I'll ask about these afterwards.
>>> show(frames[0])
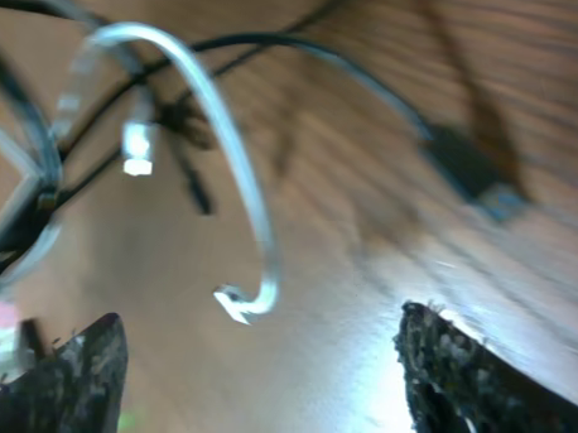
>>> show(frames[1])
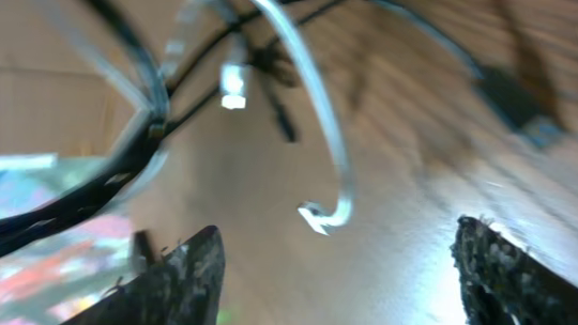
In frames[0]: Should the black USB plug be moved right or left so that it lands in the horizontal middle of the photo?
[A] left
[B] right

A

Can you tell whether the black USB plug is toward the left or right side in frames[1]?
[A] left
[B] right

B

